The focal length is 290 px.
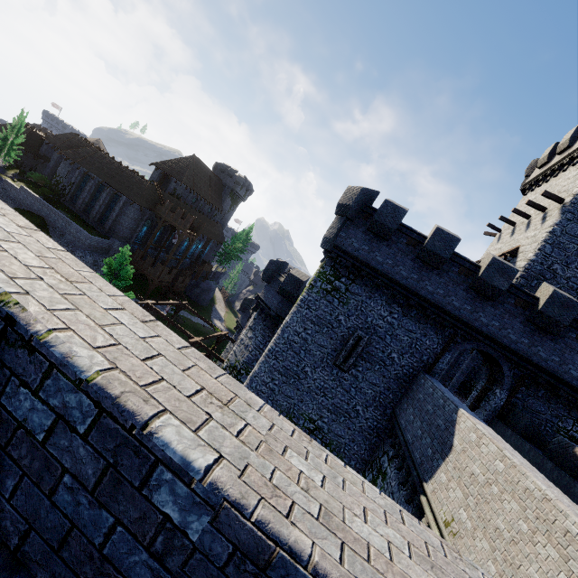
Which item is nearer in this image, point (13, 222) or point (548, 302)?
point (13, 222)

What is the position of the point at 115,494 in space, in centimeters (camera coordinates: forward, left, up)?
(140, 84, -99)

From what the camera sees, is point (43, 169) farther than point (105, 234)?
Yes

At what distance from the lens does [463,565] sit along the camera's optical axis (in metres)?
1.80

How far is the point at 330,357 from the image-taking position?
16641mm

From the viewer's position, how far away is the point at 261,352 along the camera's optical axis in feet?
72.1

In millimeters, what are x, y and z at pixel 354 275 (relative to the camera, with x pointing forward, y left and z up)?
(16578, -3756, 751)

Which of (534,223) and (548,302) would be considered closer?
(548,302)

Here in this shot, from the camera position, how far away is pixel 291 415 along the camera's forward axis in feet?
55.6

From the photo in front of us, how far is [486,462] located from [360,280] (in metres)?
10.3

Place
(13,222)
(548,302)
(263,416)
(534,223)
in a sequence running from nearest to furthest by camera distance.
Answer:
(263,416) < (13,222) < (548,302) < (534,223)

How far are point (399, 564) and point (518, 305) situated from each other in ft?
55.1

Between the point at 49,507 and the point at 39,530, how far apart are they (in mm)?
137

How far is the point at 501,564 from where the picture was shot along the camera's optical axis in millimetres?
5453

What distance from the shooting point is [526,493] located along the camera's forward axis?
5.85m

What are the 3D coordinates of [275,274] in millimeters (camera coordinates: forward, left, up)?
(23250, 1126, 1199)

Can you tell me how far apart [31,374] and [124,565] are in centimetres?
105

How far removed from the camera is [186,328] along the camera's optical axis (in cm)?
4481

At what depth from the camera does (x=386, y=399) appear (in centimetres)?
1591

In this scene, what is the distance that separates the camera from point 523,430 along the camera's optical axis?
42.2 feet

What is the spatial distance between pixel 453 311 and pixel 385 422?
7033mm

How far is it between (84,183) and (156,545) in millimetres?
52056

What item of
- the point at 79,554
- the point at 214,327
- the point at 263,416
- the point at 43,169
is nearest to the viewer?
the point at 79,554
